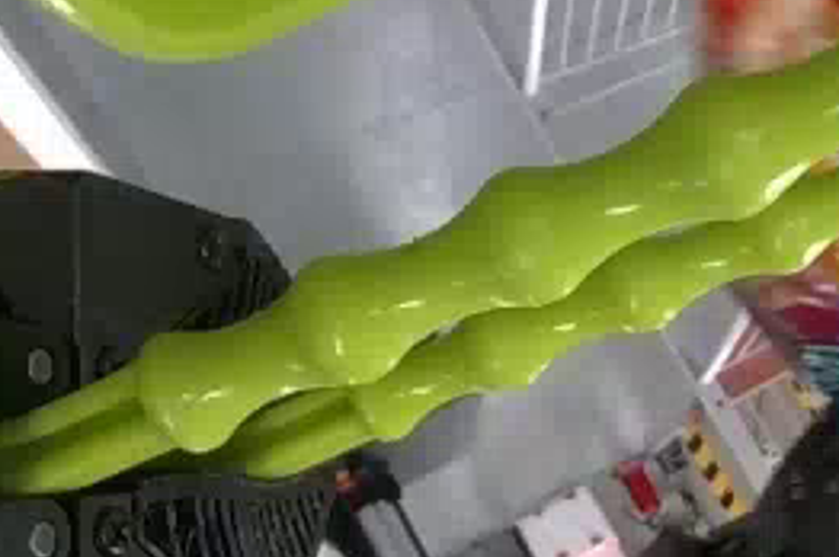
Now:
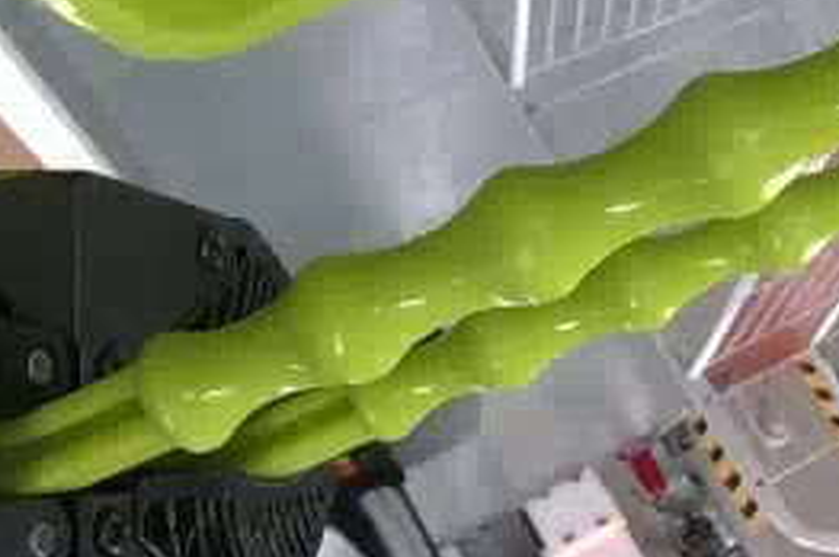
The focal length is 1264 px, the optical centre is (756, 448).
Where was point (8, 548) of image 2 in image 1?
on the gripper
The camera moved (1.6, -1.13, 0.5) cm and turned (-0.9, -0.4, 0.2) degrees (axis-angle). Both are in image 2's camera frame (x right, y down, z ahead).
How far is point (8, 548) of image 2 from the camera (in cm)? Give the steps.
Same point in image 1: it moves with the camera, so can't triangulate
Depth ≈ 14.2 cm
